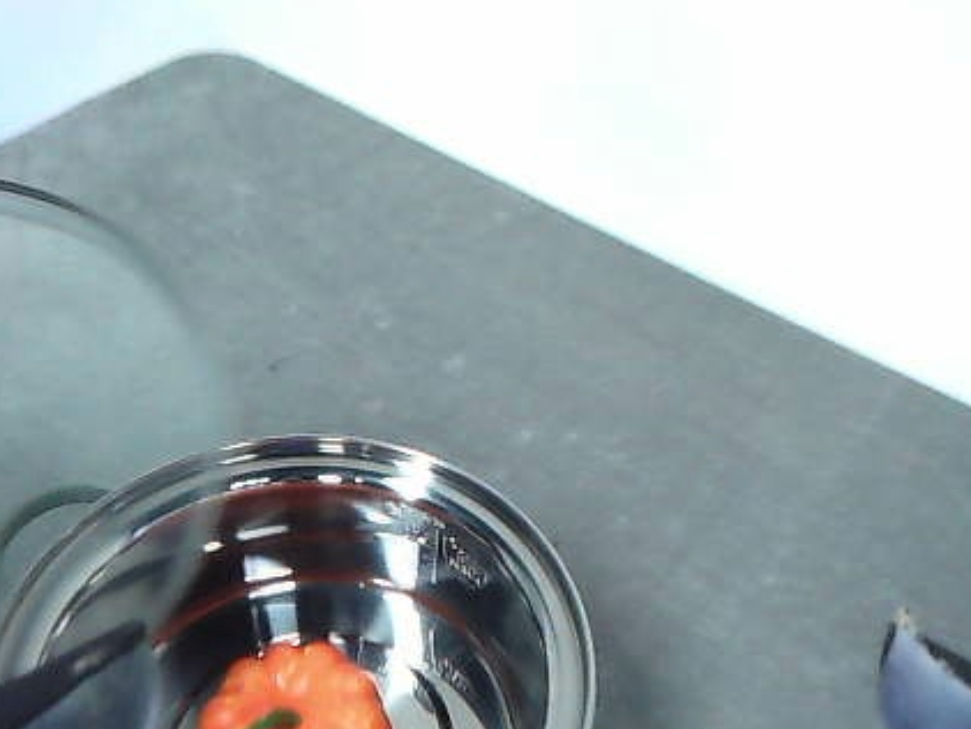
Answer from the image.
Does the orange pumpkin fall inside the left half of the frame?
(1) yes
(2) no
(1)

Is the pixel column number of the orange pumpkin higher than that of the image's centre column?
(1) yes
(2) no
(2)

